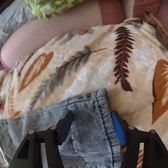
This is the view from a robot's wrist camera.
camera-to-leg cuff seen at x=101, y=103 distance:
11 cm
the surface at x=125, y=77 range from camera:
13 cm
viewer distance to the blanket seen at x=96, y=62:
16 cm
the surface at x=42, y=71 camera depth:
20 cm
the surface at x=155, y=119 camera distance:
8 cm
